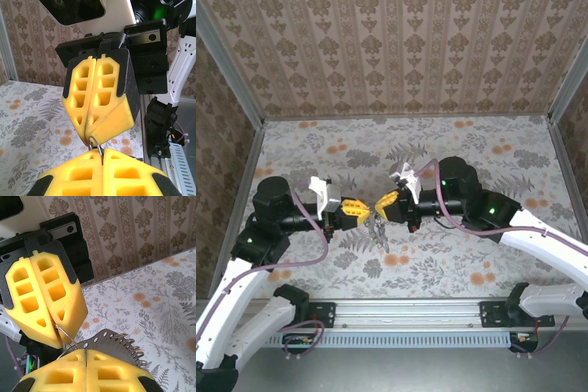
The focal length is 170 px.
Of pixel (186, 262) and pixel (73, 287), the one in front from the camera's view is pixel (73, 287).
Seen from the camera, pixel (63, 291) lies at a depth of 0.110 m.
Looking through the camera, pixel (113, 230) is about 0.633 m away.
The estimated depth of pixel (62, 258) from the camera is 0.114 m.
